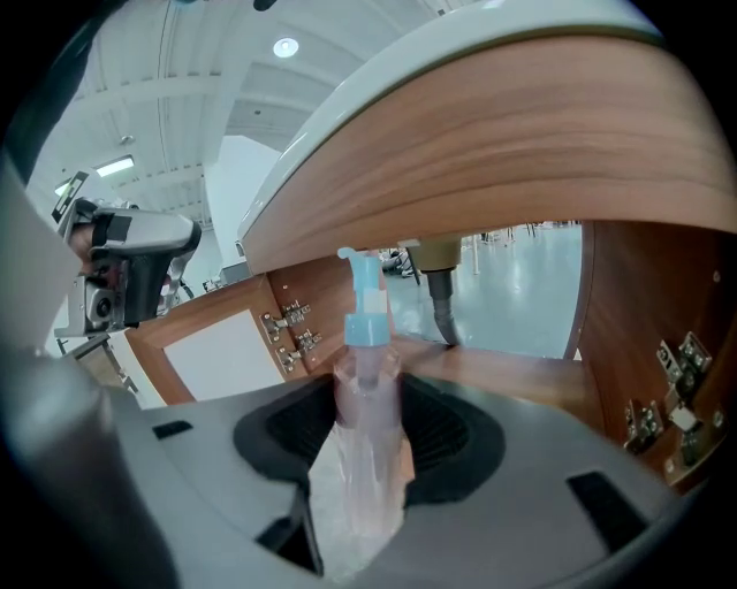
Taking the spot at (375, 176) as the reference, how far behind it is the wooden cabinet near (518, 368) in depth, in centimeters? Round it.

~16 centimeters

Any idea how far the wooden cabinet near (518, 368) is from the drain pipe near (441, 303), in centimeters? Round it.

~19 centimeters

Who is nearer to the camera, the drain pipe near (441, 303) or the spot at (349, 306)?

The drain pipe near (441, 303)

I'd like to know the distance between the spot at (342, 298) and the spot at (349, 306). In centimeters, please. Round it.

~3 centimeters

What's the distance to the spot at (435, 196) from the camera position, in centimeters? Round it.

~6 centimeters

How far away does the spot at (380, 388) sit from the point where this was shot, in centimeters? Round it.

~9 centimeters

